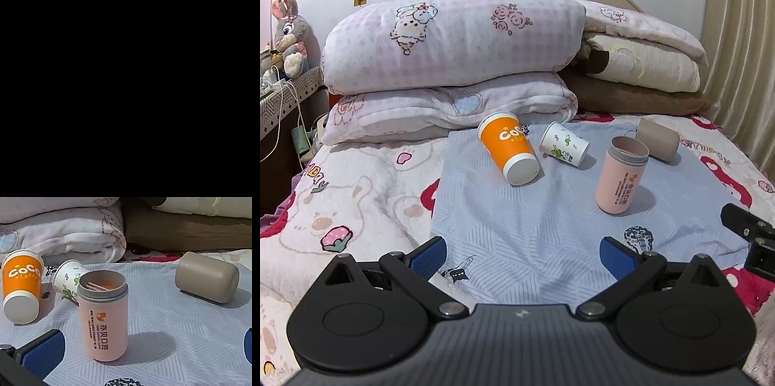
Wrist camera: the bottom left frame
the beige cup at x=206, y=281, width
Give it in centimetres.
Around 7.8 centimetres
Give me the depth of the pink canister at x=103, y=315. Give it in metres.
Around 0.310 metres
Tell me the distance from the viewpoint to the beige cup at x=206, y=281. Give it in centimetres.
Around 48.2 centimetres
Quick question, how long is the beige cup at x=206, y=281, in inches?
Around 4.6 inches
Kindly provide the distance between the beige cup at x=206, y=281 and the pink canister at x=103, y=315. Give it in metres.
Around 0.228 metres
